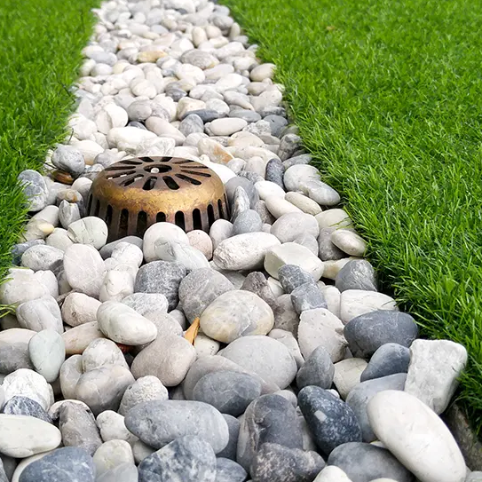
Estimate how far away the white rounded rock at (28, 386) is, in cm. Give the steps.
Edge pixels: (3, 389), (52, 389)
True size ≈ 4.0 cm
Apparent size = 52 - 3 = 49 px
Focal length ≈ 660 px
Depth = focal length × true size / apparent size = 660 × 4.0 / 49 = 53.9 cm
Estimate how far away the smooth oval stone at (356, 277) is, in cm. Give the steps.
Edge pixels: (335, 278), (376, 278)
True size ≈ 4.1 cm
Apparent size = 376 - 335 = 41 px
Depth = focal length × true size / apparent size = 660 × 4.1 / 41 = 66.0 cm
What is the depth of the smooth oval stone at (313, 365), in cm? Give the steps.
Edge pixels: (321, 346), (321, 387)
True size ≈ 3.4 cm
Apparent size = 387 - 346 = 41 px
Depth = focal length × true size / apparent size = 660 × 3.4 / 41 = 54.7 cm
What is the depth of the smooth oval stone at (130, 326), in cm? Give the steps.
Edge pixels: (97, 308), (153, 340)
True size ≈ 5.6 cm
Apparent size = √((153 - 97)² + (340 - 308)²) = 64 px
Depth = focal length × true size / apparent size = 660 × 5.6 / 64 = 57.7 cm
